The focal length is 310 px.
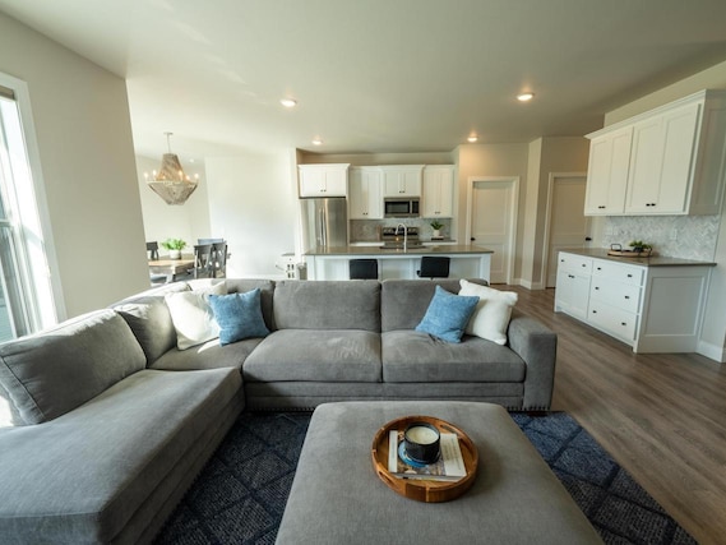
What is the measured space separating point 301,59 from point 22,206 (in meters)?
2.31

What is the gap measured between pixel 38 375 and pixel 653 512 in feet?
9.32

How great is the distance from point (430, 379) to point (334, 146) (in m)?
4.94

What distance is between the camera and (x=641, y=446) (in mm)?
1803

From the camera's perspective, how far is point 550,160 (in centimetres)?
523

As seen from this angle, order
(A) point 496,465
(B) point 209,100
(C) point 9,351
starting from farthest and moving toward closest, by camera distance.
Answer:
(B) point 209,100, (C) point 9,351, (A) point 496,465

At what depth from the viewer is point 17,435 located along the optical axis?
130 centimetres

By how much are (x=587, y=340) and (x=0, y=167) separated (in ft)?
17.1

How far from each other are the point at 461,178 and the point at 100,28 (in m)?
5.19

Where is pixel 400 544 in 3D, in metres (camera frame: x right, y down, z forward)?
(0.10, 0.76, 0.86)

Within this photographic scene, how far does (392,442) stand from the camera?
1.23 meters

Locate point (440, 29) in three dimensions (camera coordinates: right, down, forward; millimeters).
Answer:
(552, -1712, 2186)

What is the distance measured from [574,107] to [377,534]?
15.5 feet

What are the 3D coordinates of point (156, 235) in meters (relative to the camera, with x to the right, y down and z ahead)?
(-4.63, -0.83, 7.05)

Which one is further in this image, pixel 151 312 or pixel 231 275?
pixel 231 275

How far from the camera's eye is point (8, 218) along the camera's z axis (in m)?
2.17

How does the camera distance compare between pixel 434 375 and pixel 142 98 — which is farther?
pixel 142 98

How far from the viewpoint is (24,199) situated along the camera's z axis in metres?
2.19

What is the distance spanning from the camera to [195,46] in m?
2.41

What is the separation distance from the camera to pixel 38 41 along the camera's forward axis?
223 centimetres

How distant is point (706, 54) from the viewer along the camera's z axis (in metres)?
2.53

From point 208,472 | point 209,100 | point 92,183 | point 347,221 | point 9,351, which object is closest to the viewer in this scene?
point 9,351
